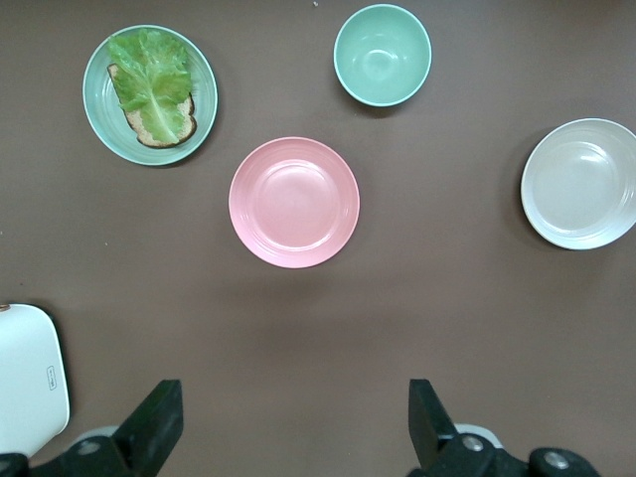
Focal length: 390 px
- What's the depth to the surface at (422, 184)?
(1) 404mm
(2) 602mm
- 2
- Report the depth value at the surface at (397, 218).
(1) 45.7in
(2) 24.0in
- 2
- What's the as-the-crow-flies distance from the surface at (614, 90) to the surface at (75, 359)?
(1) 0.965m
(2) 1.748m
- 1
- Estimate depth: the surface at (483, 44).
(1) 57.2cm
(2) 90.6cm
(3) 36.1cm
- 1
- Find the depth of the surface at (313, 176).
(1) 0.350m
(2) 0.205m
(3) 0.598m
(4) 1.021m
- 3
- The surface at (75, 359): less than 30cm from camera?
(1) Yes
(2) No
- 2
